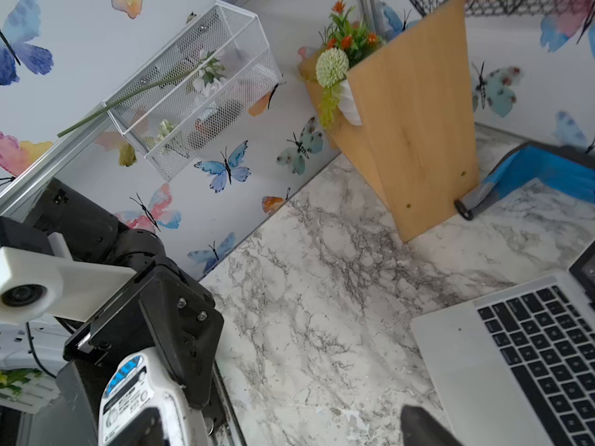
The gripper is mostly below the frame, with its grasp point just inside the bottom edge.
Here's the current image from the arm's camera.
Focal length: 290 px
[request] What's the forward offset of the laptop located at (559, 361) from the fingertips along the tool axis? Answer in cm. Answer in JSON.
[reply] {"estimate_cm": 21.0}
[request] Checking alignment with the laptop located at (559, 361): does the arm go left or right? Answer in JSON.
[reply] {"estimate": "right"}
